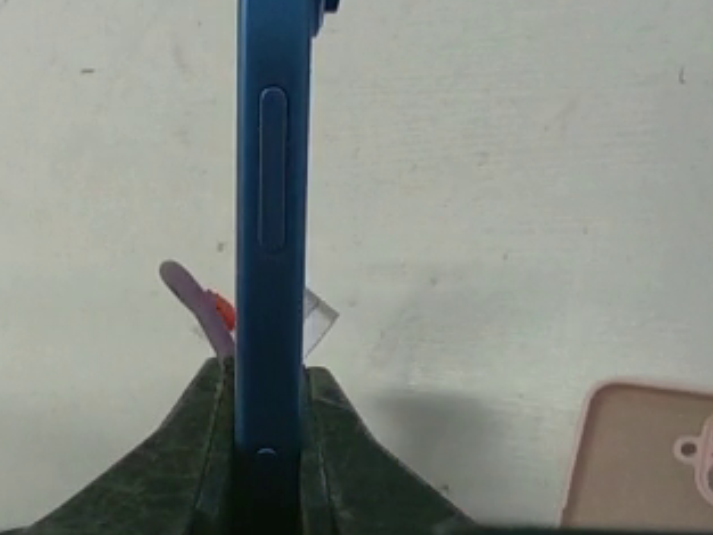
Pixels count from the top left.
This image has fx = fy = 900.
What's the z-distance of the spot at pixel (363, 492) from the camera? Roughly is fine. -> 89 mm
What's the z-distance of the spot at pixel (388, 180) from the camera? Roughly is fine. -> 475 mm
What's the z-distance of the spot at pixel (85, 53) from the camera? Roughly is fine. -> 601 mm
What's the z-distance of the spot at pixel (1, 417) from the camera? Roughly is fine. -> 536 mm
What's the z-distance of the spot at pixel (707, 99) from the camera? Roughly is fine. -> 422 mm
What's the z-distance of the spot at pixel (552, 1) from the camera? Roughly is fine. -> 468 mm
